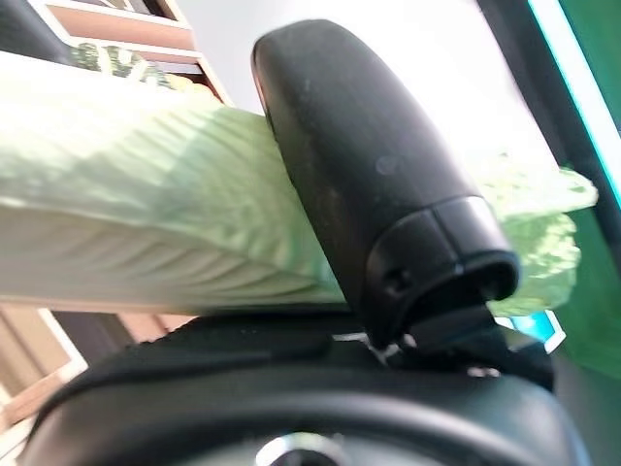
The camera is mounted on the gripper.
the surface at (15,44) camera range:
12.8 cm
